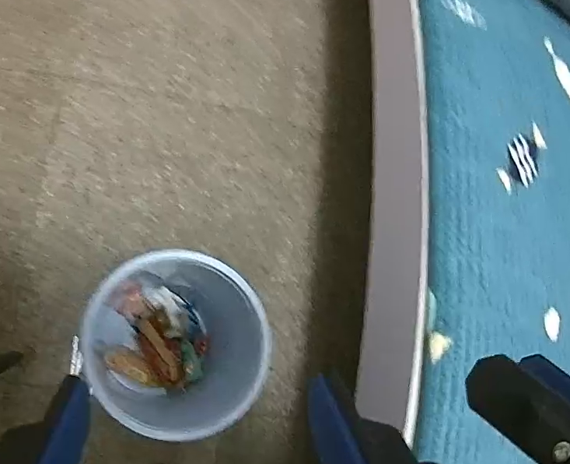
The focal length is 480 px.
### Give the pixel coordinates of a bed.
(543, 209)

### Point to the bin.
(248, 365)

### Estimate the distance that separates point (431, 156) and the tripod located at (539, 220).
not visible

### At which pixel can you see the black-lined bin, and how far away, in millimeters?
not in view

